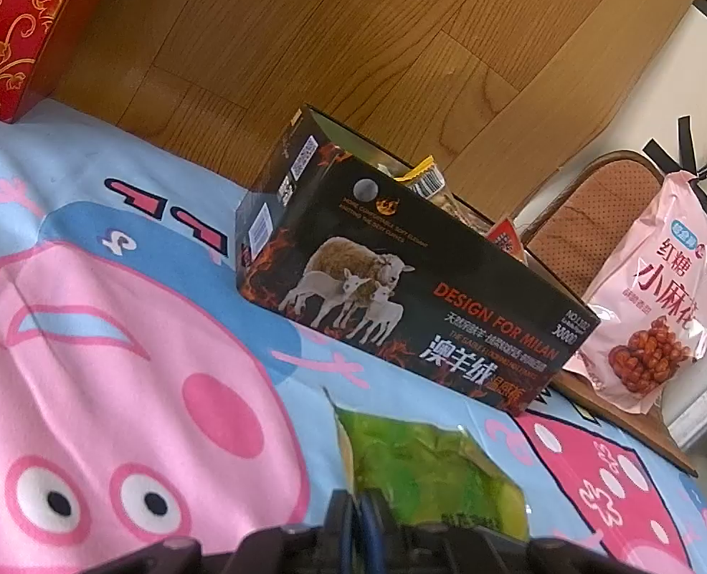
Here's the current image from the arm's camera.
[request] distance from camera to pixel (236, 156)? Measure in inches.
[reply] About 16.1 inches
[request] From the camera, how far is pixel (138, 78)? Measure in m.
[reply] About 0.361 metres
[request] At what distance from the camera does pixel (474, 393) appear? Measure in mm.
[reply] About 306 millimetres
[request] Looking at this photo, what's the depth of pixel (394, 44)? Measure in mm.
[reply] About 388 millimetres
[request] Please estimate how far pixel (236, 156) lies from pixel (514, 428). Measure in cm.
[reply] About 28.6 centimetres
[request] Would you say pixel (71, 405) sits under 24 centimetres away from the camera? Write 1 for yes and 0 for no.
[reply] 1
